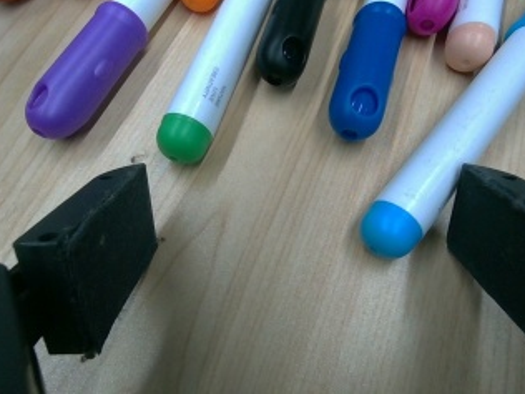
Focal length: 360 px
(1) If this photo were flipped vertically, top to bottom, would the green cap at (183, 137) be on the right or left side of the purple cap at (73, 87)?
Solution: right
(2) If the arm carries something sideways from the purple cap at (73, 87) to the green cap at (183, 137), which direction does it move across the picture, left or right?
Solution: right
